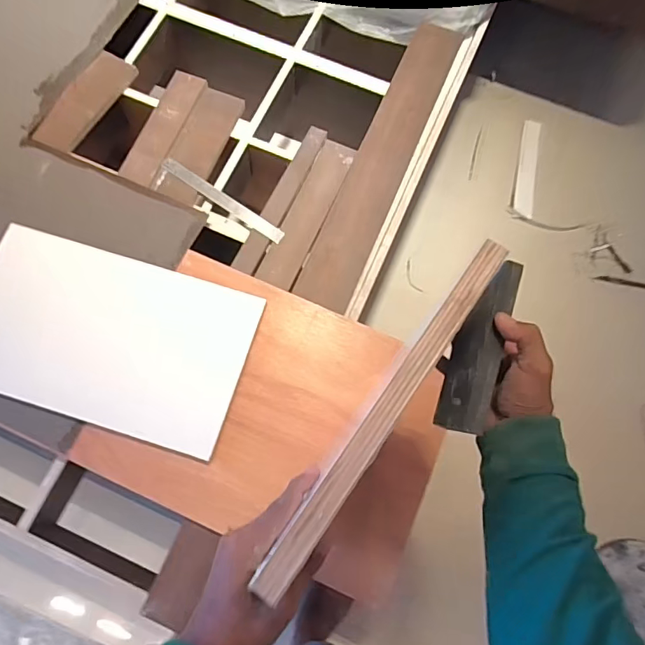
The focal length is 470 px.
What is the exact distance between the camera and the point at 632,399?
132.6cm

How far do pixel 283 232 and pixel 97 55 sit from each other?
63.0cm

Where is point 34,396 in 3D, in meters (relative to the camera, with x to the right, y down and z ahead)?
(-0.578, 0.149, 0.923)

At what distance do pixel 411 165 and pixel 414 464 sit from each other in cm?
66.6

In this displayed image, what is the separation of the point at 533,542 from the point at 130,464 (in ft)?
2.38

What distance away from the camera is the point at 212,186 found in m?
1.04

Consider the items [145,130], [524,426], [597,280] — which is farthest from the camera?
[597,280]

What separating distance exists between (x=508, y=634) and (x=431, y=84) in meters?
1.16

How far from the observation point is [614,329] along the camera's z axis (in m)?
1.36

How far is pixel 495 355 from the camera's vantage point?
1.499 ft

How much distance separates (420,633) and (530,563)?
807 mm

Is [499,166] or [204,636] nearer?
[204,636]

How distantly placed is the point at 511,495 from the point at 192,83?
3.582ft

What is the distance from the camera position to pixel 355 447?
13.71 inches

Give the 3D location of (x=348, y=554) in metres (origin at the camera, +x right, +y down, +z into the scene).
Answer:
(0.048, 0.429, 0.855)

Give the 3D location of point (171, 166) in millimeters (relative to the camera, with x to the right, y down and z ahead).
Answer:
(-333, -342, 1036)

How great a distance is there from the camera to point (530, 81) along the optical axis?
1.60 metres

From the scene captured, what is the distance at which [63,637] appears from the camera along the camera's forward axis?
1.03m

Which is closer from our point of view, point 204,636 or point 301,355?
point 204,636

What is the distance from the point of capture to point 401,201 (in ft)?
3.49

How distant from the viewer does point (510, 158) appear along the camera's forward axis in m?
1.47

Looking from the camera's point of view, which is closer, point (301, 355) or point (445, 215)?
point (301, 355)

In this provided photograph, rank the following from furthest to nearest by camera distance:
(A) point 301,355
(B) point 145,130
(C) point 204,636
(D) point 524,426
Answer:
(B) point 145,130, (A) point 301,355, (D) point 524,426, (C) point 204,636
